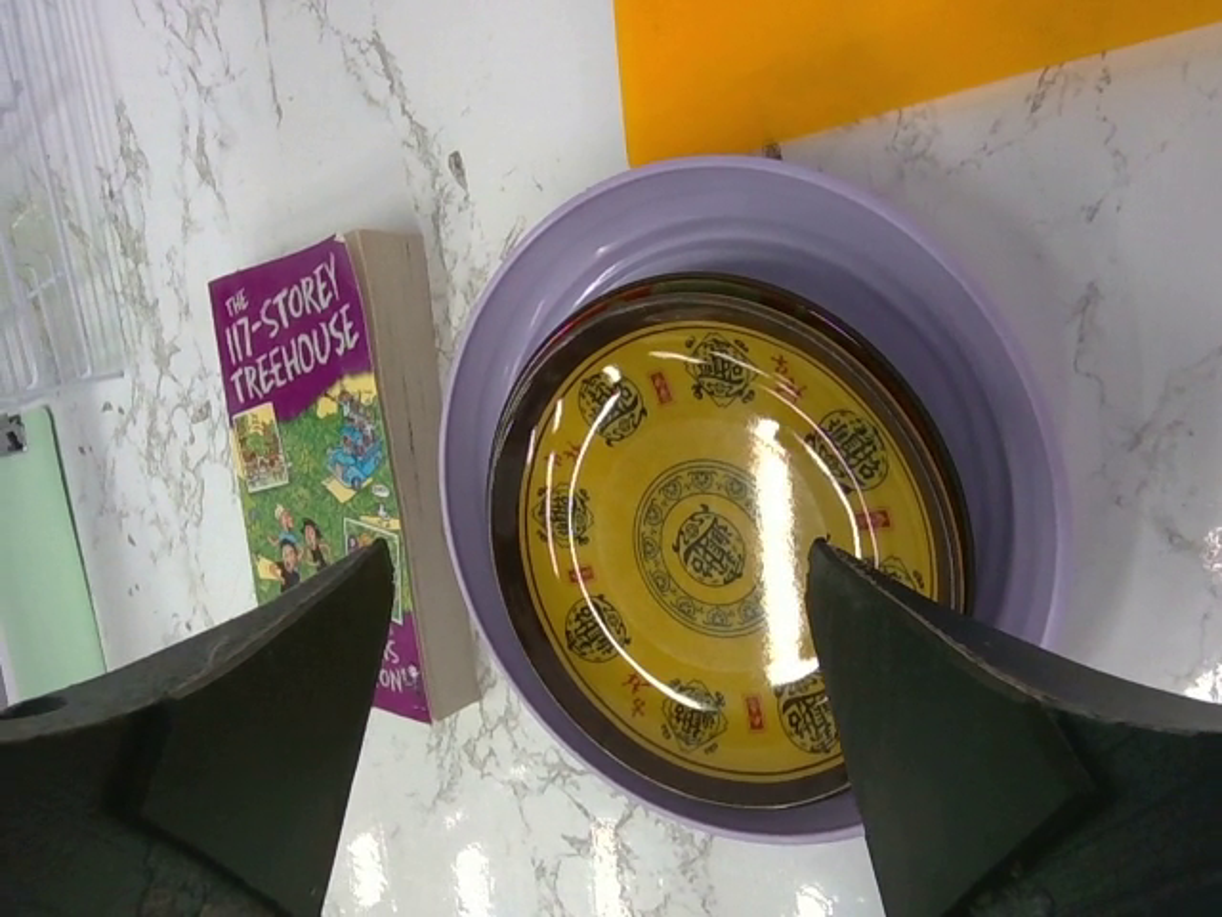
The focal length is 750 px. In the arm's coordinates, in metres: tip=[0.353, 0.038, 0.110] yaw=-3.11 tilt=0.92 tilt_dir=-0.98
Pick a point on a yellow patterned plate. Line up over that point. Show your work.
Yellow patterned plate: pixel (736, 545)
Spot straight below the gripper: (758, 502)
Error right in the picture ≈ -0.007 m
Error up in the picture ≈ -0.014 m
Picture right, in the arm's axes = (cos(yaw), sin(yaw)) = (cos(-3.11), sin(-3.11)) = (-1.000, -0.032)
Picture up, in the arm's axes = (-sin(yaw), cos(yaw)) = (0.032, -1.000)
Move = error right × picture right + error up × picture up = -0.007 × (-1.000, -0.032) + (-0.014) × (0.032, -1.000) = (0.007, 0.014) m
New position = tip + move = (0.353, 0.038) + (0.007, 0.014) = (0.360, 0.052) m
Distance to move = √(0.007² + 0.014²) = 0.016 m
Lined up before moving (within 0.02 m)? 0.016 < 0.02, so yes
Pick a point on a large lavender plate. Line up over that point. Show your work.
Large lavender plate: pixel (993, 402)
Spot straight below the gripper: (758, 502)
Error right in the picture ≈ 0.059 m
Error up in the picture ≈ 0.029 m
Picture right, in the arm's axes = (cos(yaw), sin(yaw)) = (cos(-3.11), sin(-3.11)) = (-1.000, -0.032)
Picture up, in the arm's axes = (-sin(yaw), cos(yaw)) = (0.032, -1.000)
Move = error right × picture right + error up × picture up = 0.059 × (-1.000, -0.032) + 0.029 × (0.032, -1.000) = (-0.058, -0.031) m
New position = tip + move = (0.353, 0.038) + (-0.058, -0.031) = (0.295, 0.007) m
Distance to move = √((-0.058)² + (-0.031)²) = 0.066 m
Lined up before moving (within 0.02 m)? 0.066 ≥ 0.02, so no
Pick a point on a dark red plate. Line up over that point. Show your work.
Dark red plate: pixel (512, 451)
Spot straight below the gripper: (758, 502)
Error right in the picture ≈ -0.087 m
Error up in the picture ≈ 0.010 m
Picture right, in the arm's axes = (cos(yaw), sin(yaw)) = (cos(-3.11), sin(-3.11)) = (-1.000, -0.032)
Picture up, in the arm's axes = (-sin(yaw), cos(yaw)) = (0.032, -1.000)
Move = error right × picture right + error up × picture up = -0.087 × (-1.000, -0.032) + 0.010 × (0.032, -1.000) = (0.087, -0.007) m
New position = tip + move = (0.353, 0.038) + (0.087, -0.007) = (0.440, 0.031) m
Distance to move = √(0.087² + (-0.007)²) = 0.087 m
Lined up before moving (within 0.02 m)? 0.087 ≥ 0.02, so no
